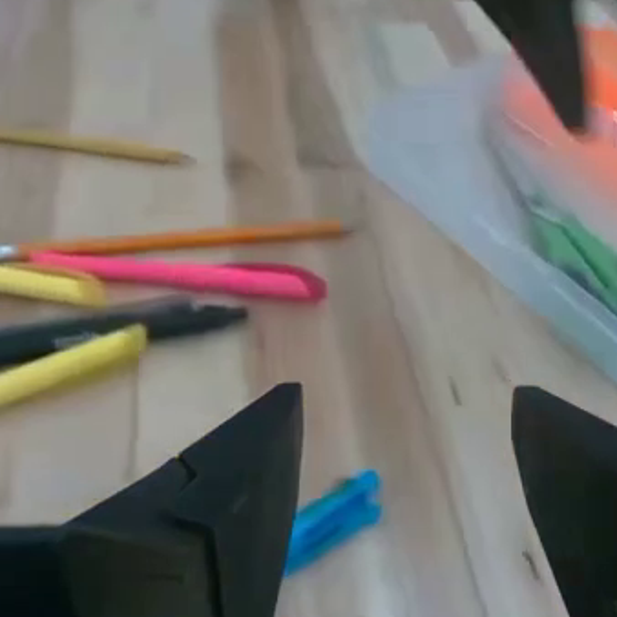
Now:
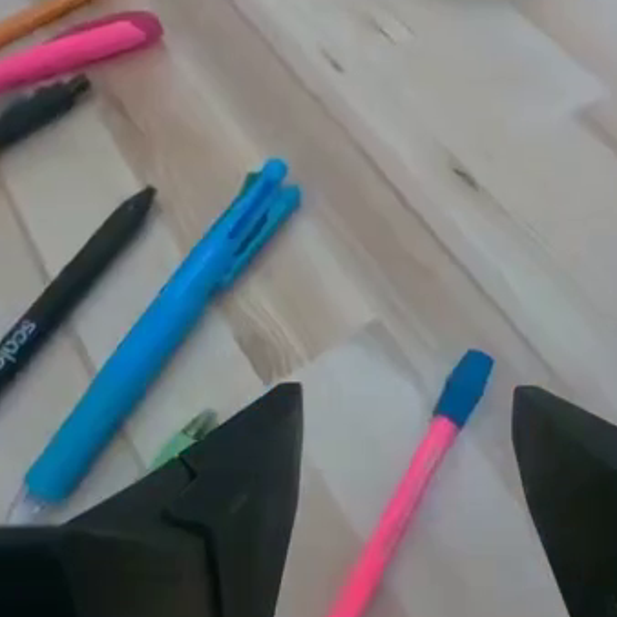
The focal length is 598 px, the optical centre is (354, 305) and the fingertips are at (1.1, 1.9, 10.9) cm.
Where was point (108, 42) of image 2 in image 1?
[274, 287]
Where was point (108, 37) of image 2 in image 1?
[276, 283]
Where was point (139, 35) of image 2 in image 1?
[303, 291]
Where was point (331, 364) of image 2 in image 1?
out of view
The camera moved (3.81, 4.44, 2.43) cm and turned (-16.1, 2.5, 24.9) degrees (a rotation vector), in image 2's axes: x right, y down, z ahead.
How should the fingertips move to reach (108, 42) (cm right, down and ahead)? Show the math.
Same point in image 1: (274, 287)
Lens distortion: small
Without the rotation = (274, 287) rotated by (16.1, -2.5, -24.9) degrees = (207, 161)
Parallax in y = 161 - 42 = 119 px
Pixels from centre = 161 - 305 = -144 px
Depth = (focal length × move down - pixels from centre × move ahead) / parallax = (598 × 4.44 - (-144) × 2.43) / 119 = (2655.12 - (-349.92)) / 119 = 3005.04 / 119 = 25.3 cm
Right of the camera = (x - centre x) × depth / focal length = (108 - 354) × 25.3 / 598 = -10.4 cm
Down from the camera = (y - centre y) × depth / focal length = (42 - 305) × 25.3 / 598 = -11.1 cm
From the fingertips = (right, down, depth) - fingertips = (-10.4, -11.1, 25.3) - (1.1, 1.9, 10.9) = (-11.5, -13.0, 14.4) cm
If I closed now, would that point be between the fingertips? no
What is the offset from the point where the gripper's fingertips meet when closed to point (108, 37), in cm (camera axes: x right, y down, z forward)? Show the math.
Same point in image 1: (276, 283)
Lens distortion: small
Without the rotation = (276, 283) rotated by (16.1, -2.5, -24.9) degrees = (207, 157)
Parallax in y = 157 - 37 = 120 px
Pixels from centre = 157 - 305 = -148 px
Depth = (focal length × move down - pixels from centre × move ahead) / parallax = (598 × 4.44 - (-148) × 2.43) / 120 = (2655.12 - (-359.64)) / 120 = 3014.76 / 120 = 25.1 cm
Right of the camera ≈ -10.5 cm
Down from the camera ≈ -11.4 cm
From the fingertips = (right, down, depth) - fingertips = (-10.5, -11.4, 25.1) - (1.1, 1.9, 10.9) = (-11.6, -13.3, 14.2) cm
If I closed now, would that point be between the fingertips? no
